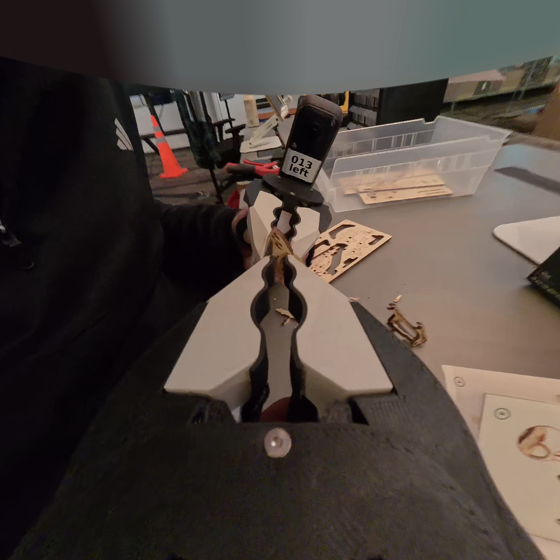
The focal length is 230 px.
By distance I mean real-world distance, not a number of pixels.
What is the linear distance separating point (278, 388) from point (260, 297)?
0.495 ft

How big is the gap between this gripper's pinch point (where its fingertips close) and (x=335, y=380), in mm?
98

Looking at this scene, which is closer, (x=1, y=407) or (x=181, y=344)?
(x=181, y=344)

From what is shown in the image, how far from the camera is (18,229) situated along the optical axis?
11.7 cm

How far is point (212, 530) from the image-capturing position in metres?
0.039

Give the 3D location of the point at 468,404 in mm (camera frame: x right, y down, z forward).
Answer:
(128, 85, 160)

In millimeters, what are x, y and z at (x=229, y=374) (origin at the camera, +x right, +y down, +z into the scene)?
(-14, 27, 67)

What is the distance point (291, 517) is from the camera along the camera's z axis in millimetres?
40

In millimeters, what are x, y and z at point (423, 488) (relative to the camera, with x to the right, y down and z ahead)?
(27, 38, 43)

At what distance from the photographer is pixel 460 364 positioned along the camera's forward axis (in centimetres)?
21.3

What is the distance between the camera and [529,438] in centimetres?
12.1

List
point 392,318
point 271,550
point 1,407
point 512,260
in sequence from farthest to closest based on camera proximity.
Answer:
point 512,260 → point 392,318 → point 1,407 → point 271,550

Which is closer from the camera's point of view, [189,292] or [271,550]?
[271,550]

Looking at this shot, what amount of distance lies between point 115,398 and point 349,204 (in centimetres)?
46.5

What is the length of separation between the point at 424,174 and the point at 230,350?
48.5 centimetres

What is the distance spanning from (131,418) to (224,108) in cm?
453.1

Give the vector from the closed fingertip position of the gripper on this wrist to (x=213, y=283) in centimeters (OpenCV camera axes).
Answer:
(-10.0, 2.0, 19.7)

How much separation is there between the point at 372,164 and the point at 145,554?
467 mm

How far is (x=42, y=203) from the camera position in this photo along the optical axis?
127 millimetres

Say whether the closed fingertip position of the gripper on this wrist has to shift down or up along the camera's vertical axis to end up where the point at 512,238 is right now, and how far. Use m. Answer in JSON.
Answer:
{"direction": "up", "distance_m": 0.044}

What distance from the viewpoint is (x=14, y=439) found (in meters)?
0.119

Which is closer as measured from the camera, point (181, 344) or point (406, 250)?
point (181, 344)

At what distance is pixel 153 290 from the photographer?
228 mm

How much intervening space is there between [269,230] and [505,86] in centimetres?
608.7

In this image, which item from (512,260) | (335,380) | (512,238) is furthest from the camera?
(512,238)

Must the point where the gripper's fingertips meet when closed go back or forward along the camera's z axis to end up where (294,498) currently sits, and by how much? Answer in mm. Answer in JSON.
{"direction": "back", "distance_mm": 110}

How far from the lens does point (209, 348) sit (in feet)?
0.245
